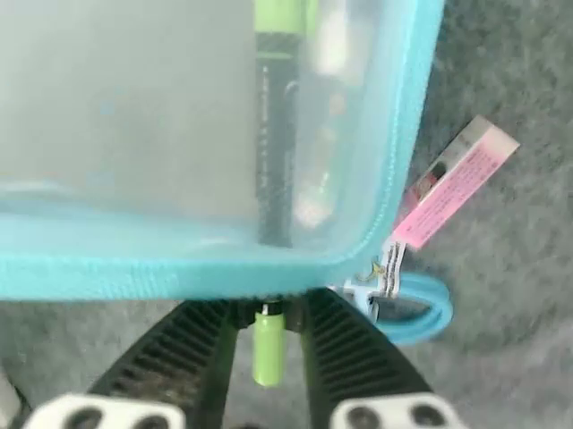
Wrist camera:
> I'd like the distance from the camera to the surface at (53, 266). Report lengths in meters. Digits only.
0.093
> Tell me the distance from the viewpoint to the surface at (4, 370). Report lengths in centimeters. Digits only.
24.4
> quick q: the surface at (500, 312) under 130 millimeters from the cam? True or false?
False.
